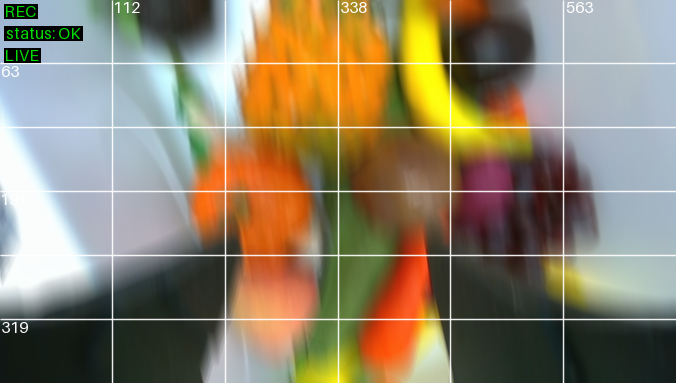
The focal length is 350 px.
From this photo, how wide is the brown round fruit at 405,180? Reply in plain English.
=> For the brown round fruit at 405,180, the width is 7.2 cm.
